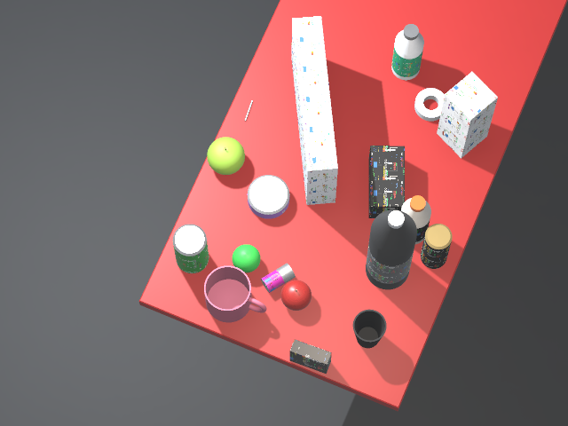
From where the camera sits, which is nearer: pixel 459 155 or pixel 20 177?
pixel 459 155

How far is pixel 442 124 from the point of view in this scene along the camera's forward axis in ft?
12.43

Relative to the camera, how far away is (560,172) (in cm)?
476.3

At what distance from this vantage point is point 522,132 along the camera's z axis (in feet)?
15.74

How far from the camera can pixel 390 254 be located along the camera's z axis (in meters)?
3.53

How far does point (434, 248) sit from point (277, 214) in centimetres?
34.1

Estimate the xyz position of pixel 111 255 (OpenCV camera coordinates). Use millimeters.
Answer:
(-431, 105, 4691)

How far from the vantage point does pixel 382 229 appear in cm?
350.0

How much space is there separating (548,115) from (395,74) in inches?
40.48

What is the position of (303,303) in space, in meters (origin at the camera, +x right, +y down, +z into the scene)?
(0.037, 0.177, 3.687)

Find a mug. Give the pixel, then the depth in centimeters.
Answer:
(230, 295), 373.6 centimeters

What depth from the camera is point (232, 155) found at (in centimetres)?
376.6

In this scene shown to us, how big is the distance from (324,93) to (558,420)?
1293mm

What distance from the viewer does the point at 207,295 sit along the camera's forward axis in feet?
12.23

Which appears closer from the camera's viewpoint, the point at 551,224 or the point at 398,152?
the point at 398,152

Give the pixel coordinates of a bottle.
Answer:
(390, 248)

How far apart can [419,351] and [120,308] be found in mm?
1159

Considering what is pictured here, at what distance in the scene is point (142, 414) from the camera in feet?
14.95
